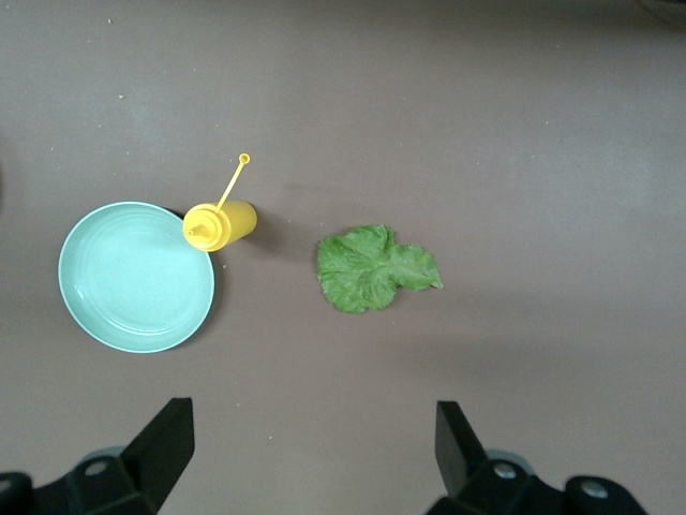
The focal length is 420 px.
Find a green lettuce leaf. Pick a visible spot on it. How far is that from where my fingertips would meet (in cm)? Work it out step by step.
Where the fingertips would meet: at (318, 410), depth ≈ 16.4 cm
Green lettuce leaf: at (362, 263), depth ≈ 54.7 cm
Ahead = object depth - fingertip depth = 54.7 - 16.4 = 38.3 cm
Right of the fingertips ≈ 3.3 cm
Down from the fingertips ≈ -5.4 cm
Straight-line distance = √(ahead² + right² + down²) = √(38.3² + 3.3² + (-5.4)²) = 38.8 cm
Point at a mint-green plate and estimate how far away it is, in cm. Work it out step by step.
Location: (136, 287)
Opposite edges: (87, 215), (182, 341)
Size in pixels = √((182 - 87)² + (341 - 215)²) = 158 px
True size ≈ 20.0 cm
Depth = focal length · true size / size in pixels = 420 · 20.0 / 158 = 53.2 cm
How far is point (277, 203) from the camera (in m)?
0.542
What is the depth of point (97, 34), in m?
0.506
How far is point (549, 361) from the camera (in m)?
0.583
